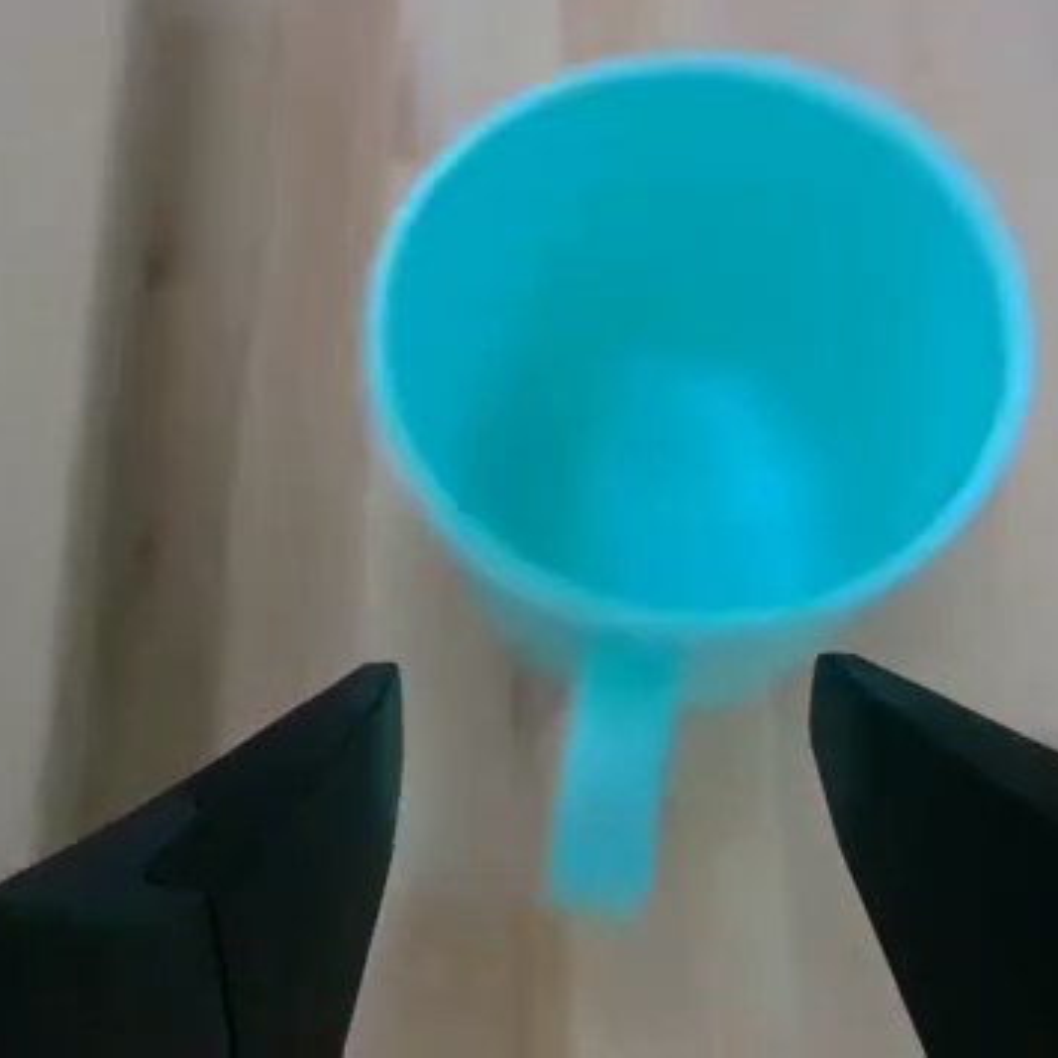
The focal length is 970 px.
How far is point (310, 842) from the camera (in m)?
0.074
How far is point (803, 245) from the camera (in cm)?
15.6
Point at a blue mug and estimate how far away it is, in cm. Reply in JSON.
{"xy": [699, 349], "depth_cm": 19.3}
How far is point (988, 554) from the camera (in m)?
0.203
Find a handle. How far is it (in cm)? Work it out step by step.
Location: (613, 765)
Edges: (592, 909), (629, 662)
Size in pixels = √((629 − 592)² + (909 − 662)²) = 250 px
Real size ≈ 3.1 cm
Distance = focal length × real size / size in pixels = 970 × 3.1 / 250 = 12.0 cm
